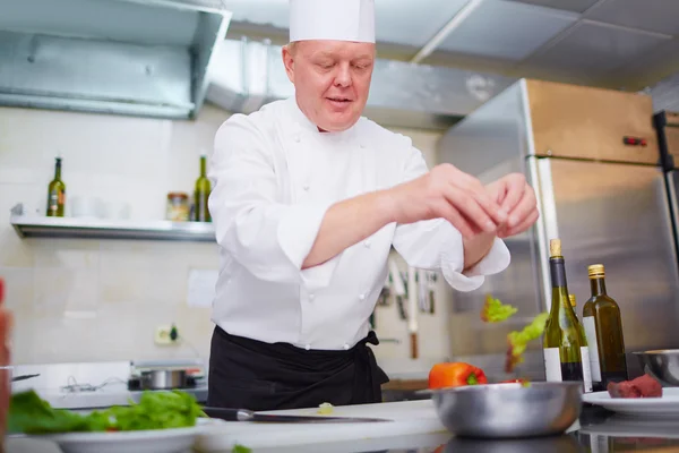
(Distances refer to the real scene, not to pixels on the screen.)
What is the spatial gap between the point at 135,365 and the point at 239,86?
4.25 ft

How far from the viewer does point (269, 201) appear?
1.08 meters

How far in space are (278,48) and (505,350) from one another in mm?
1773

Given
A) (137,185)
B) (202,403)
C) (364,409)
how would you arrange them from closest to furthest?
(364,409) → (202,403) → (137,185)

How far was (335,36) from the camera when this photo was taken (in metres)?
1.28

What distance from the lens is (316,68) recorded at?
1.28m

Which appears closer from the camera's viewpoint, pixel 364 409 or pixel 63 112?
pixel 364 409

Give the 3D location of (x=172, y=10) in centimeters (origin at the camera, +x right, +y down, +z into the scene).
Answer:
(-65, -84, 236)

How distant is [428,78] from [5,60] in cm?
195

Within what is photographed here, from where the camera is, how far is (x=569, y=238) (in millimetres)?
2682

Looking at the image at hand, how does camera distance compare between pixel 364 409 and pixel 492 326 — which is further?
pixel 492 326

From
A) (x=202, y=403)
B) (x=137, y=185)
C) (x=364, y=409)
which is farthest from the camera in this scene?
(x=137, y=185)

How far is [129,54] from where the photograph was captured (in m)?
2.67

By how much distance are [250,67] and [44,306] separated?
138 centimetres

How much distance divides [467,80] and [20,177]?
2.22 metres

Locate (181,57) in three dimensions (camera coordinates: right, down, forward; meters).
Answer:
(-0.71, -0.76, 2.74)

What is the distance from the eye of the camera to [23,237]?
2611mm

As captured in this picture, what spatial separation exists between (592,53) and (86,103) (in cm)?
258

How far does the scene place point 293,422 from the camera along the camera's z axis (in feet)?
2.85

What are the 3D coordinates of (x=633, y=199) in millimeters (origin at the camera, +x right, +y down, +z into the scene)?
(1400, -127, 2885)

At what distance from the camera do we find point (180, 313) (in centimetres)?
280

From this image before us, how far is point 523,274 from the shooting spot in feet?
8.75
